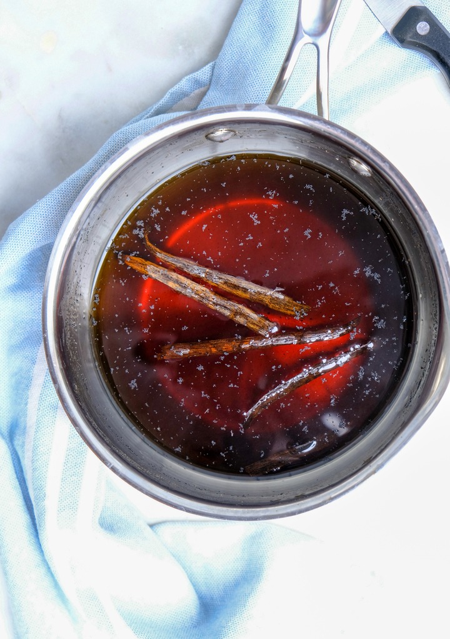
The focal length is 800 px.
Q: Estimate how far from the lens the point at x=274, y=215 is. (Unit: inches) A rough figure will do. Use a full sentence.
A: The camera depth at the point at x=274, y=215 is 15 inches.
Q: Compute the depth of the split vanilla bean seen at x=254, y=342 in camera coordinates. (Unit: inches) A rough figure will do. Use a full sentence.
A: Along the camera's viewing axis, the split vanilla bean seen at x=254, y=342 is 15 inches out.
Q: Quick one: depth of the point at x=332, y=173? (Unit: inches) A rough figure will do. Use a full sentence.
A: The range from the camera to the point at x=332, y=173 is 15 inches.
